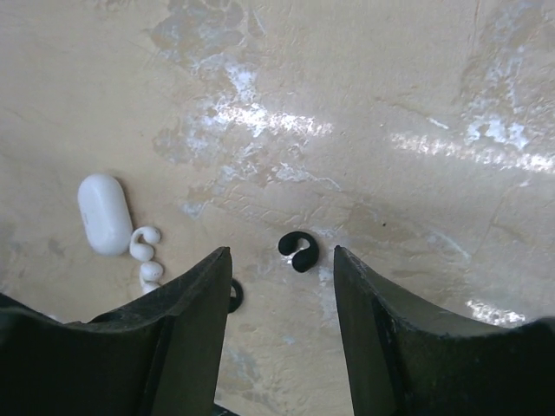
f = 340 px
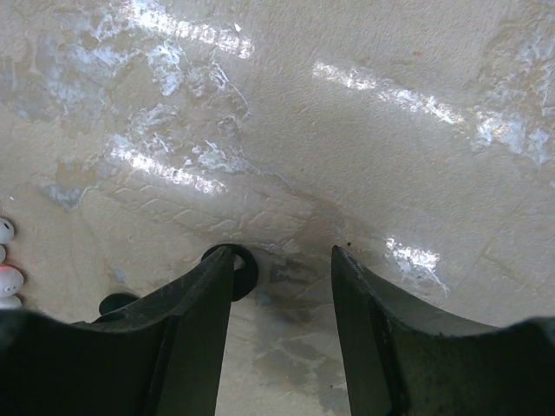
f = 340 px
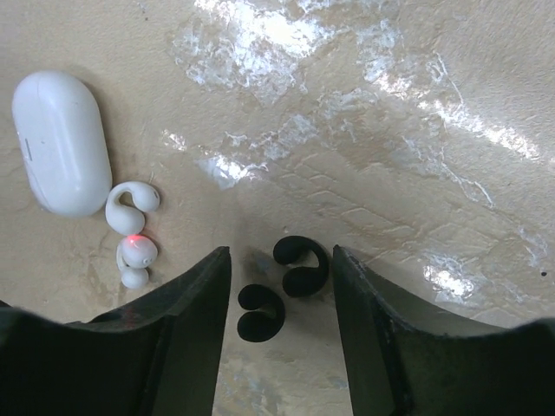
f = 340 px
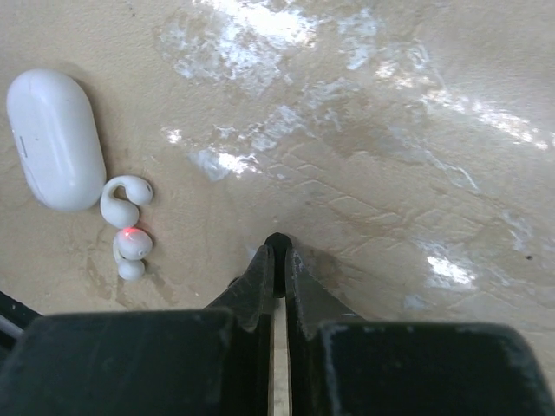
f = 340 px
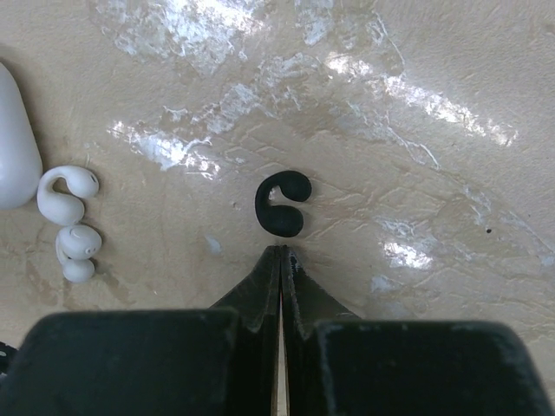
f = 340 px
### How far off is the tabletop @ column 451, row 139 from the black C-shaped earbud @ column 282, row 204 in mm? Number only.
71

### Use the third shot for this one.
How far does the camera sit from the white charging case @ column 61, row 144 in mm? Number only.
148

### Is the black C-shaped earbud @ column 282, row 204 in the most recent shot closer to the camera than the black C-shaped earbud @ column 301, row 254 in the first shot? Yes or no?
yes

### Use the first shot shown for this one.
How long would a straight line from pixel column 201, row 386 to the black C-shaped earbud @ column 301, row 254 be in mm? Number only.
131

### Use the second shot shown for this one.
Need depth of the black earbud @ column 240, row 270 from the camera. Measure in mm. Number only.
161

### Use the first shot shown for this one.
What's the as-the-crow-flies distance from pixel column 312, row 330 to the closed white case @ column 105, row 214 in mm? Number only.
176

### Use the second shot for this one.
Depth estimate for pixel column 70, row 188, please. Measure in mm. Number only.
164

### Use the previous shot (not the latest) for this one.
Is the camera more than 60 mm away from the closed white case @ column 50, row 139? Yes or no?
yes

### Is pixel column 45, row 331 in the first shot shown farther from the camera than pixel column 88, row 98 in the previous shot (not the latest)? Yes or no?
no

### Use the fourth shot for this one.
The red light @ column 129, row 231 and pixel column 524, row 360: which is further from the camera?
red light @ column 129, row 231

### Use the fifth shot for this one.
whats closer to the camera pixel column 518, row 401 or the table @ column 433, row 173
pixel column 518, row 401

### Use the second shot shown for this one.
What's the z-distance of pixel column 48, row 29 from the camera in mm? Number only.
147

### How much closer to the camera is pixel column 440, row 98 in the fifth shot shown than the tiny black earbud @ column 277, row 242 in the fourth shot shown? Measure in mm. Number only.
23

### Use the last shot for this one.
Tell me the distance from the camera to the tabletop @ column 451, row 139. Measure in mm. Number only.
130

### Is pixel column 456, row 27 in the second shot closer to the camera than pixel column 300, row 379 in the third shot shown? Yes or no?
yes

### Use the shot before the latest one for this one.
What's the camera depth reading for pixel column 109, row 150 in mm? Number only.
172

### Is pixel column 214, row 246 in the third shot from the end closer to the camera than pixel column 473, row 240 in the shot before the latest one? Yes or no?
no

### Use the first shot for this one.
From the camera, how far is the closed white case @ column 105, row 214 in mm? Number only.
259

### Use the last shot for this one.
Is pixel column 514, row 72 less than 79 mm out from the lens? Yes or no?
no

